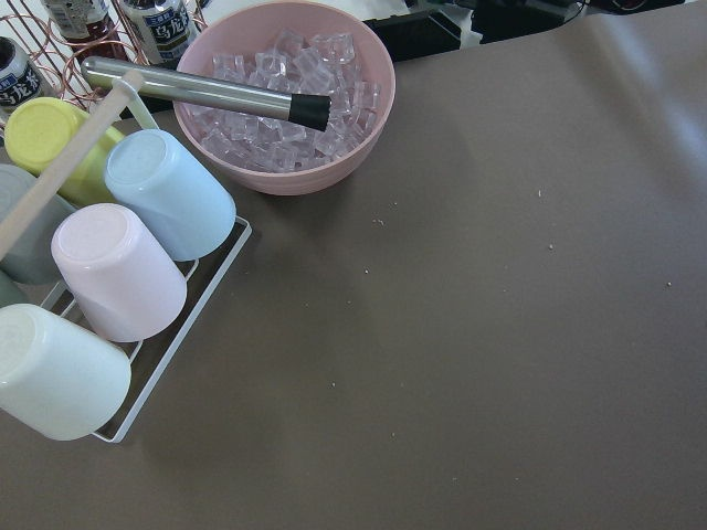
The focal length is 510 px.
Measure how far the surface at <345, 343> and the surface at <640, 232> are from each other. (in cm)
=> 31.1 cm
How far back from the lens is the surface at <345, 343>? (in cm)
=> 46.7 cm
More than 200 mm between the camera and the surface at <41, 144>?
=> yes
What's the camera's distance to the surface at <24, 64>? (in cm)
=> 50.8 cm
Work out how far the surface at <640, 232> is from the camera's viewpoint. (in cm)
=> 50.7 cm
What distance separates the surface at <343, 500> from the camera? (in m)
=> 0.418 m
